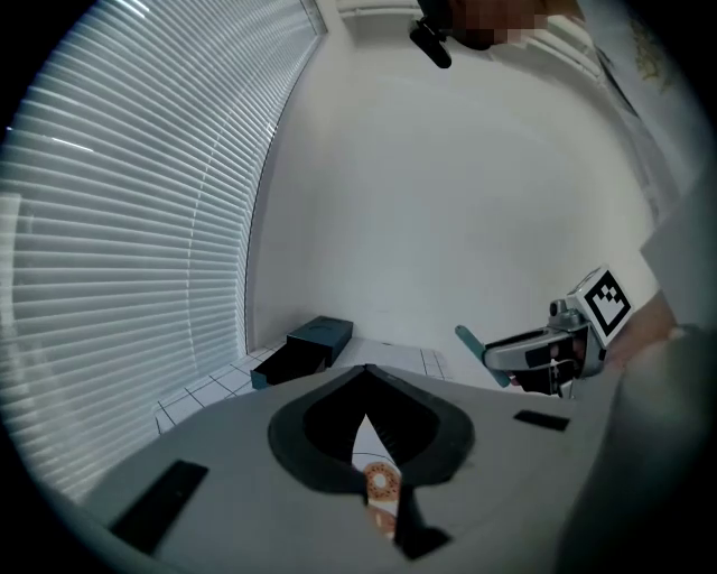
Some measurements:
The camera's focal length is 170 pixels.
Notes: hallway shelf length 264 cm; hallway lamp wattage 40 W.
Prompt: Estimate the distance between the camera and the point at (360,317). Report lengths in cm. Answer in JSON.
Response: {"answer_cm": 65.7}

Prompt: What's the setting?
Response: It's an indoor space with a plain pale wall and window blinds on the left.

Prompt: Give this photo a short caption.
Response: A fisheye view from a gripper's camera shows a dark box by a wall and a person with a second gripper.

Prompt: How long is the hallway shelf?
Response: 264 cm

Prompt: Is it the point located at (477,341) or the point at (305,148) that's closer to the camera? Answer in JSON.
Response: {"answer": "point located at (477,341)"}

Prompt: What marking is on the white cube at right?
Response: It has a black and white square marker that looks like a fiducial tag.

